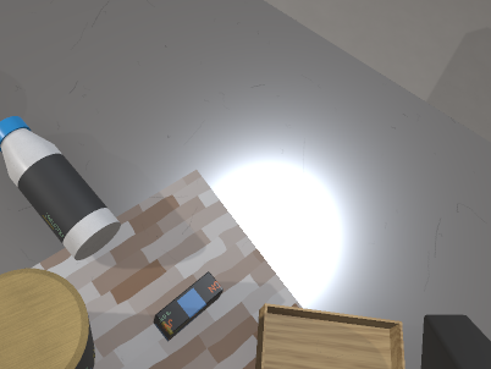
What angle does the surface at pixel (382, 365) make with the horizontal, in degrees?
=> 0
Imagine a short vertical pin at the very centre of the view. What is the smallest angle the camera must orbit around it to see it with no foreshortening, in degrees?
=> 62
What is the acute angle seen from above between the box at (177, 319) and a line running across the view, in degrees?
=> 42
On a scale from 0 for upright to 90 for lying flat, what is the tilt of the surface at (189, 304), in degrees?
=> 90
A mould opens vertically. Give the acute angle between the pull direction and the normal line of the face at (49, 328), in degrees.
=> 0
